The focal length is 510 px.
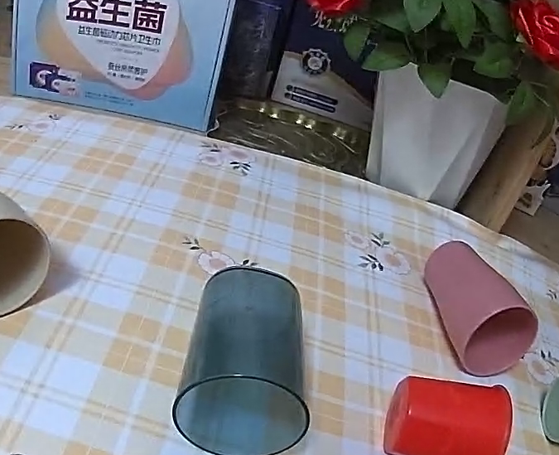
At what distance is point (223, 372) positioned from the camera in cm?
22.6

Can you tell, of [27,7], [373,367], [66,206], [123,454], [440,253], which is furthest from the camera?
[27,7]

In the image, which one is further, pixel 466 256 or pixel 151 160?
pixel 151 160

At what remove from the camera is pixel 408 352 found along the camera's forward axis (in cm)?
37.3

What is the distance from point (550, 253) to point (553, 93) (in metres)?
0.328

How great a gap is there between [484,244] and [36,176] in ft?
1.514

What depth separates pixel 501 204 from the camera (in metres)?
0.555

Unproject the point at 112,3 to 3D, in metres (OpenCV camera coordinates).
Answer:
(-0.181, -0.272, 0.542)

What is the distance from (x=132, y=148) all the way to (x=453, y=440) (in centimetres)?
39.3

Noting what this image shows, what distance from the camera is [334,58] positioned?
0.748 meters

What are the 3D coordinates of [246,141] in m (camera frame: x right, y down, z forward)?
(-0.039, -0.109, 0.642)

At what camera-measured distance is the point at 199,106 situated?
0.617 meters

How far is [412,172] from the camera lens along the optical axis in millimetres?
571

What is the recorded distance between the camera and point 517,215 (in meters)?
0.755

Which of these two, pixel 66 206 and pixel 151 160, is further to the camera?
pixel 151 160

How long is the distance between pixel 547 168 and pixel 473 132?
315mm

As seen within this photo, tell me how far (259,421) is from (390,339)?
0.157 meters

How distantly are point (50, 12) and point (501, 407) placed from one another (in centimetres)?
61.0

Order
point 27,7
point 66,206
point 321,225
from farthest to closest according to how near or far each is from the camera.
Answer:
point 27,7 > point 321,225 > point 66,206

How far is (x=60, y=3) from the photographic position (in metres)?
0.538

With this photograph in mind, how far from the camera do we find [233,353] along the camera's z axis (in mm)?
237

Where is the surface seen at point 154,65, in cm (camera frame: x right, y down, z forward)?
(-14.2, -20.1, 58.7)

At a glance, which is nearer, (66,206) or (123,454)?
(123,454)
